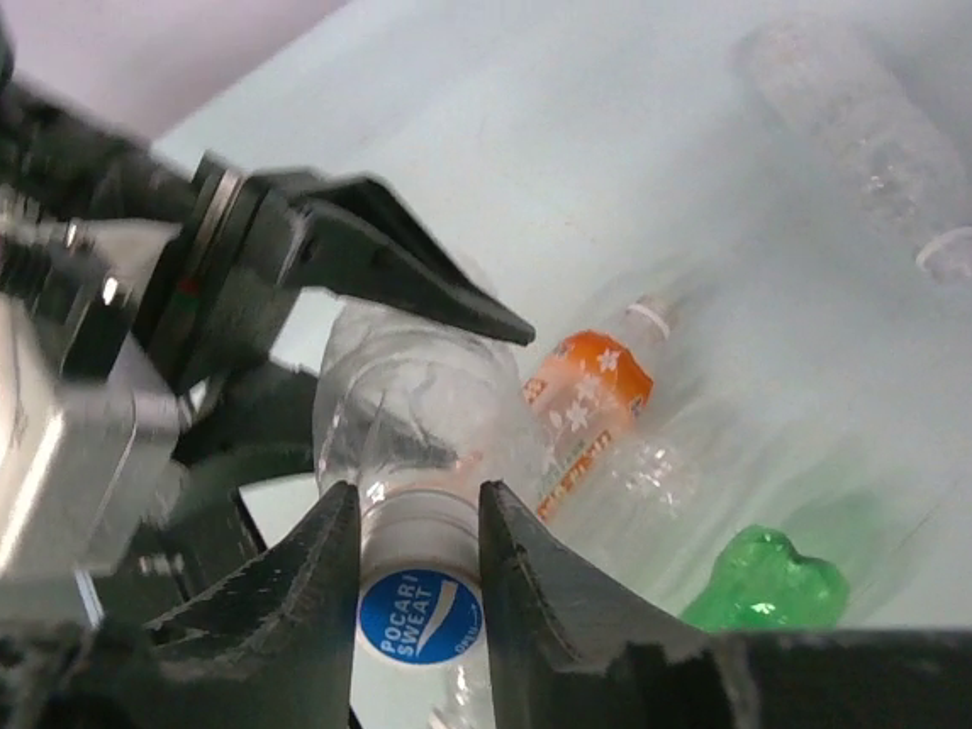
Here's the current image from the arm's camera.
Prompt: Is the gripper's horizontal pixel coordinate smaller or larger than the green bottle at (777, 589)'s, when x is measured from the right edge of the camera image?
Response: larger

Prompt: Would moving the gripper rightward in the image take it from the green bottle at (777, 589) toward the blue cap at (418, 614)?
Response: no

